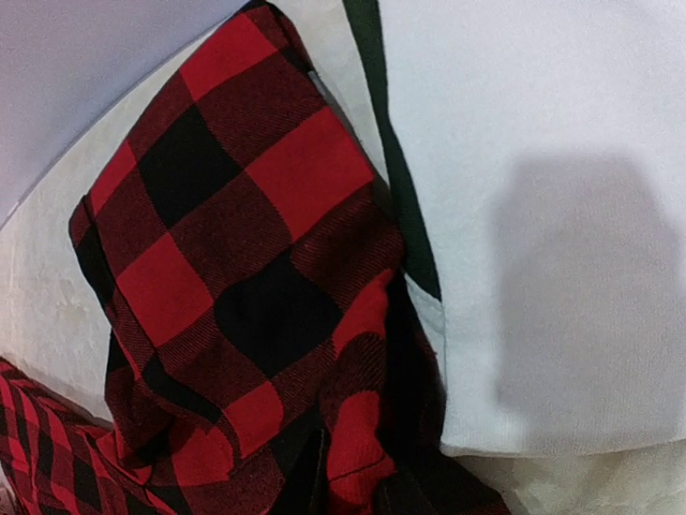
The picture puts point (x=129, y=195) at a depth of 13.9 cm.
The estimated depth of point (x=507, y=101) from the camera is 6.5 cm.
Of point (x=587, y=180) and point (x=311, y=185), the camera is farther from point (x=311, y=185).
The distance between the lens and point (x=428, y=431) is 9.9 cm.
The range from the camera to point (x=130, y=65) is 19.4 cm.
Measured from the camera, point (x=331, y=285) is 11.5 cm away.
Point (x=311, y=185) and point (x=428, y=431) sit about 8.7 cm from each other.
